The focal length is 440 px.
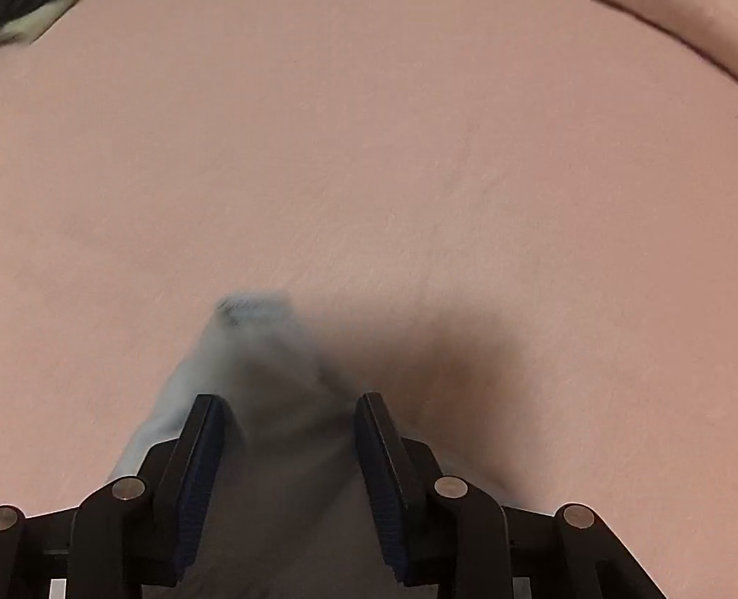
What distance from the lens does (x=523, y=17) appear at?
0.211 meters

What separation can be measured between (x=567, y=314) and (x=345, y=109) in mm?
115

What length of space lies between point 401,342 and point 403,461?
4.4cm

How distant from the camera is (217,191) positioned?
0.146m

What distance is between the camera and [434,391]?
0.397 ft

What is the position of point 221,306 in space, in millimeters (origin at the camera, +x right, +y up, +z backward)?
(-44, -2, -127)

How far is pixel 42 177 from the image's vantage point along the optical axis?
147mm

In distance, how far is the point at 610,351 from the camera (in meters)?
0.130

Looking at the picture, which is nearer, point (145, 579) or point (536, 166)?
point (145, 579)

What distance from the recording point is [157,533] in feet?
0.205

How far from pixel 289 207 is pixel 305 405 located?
67 millimetres

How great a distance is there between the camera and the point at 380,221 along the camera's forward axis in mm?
144

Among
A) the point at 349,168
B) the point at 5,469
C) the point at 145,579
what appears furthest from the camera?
the point at 349,168

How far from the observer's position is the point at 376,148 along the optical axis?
0.523 ft

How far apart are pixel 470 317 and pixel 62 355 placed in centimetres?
12.9

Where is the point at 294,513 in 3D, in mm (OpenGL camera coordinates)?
(-19, -59, -109)

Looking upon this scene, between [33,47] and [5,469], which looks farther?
[33,47]

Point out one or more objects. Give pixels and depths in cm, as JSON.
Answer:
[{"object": "pants", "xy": [265, 375], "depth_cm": 12.1}]
